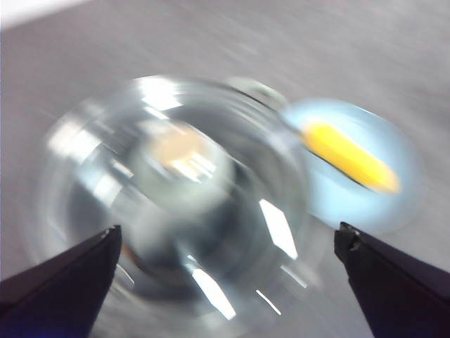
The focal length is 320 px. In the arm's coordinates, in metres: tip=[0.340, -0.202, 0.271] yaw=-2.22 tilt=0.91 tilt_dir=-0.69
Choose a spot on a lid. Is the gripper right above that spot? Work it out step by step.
Lid: at (186, 162)
Where the gripper would land: (219, 317)
Gap right in the image ≈ -0.028 m
Gap up in the image ≈ 0.074 m
Image right, in the arm's axes = (cos(yaw), sin(yaw)) = (cos(-2.22), sin(-2.22)) = (-0.605, -0.797)
Image up, in the arm's axes = (-sin(yaw), cos(yaw)) = (0.797, -0.605)
Move = gap right × image right + gap up × image up = -0.028 × (-0.605, -0.797) + 0.074 × (0.797, -0.605) = (0.076, -0.022) m
Target = tip + move = (0.340, -0.202) + (0.076, -0.022) = (0.416, -0.224) m
Distance to move = √(0.076² + (-0.022)²) = 0.079 m
Lined up (within 0.02 m)? 0.079 ≥ 0.02, so no
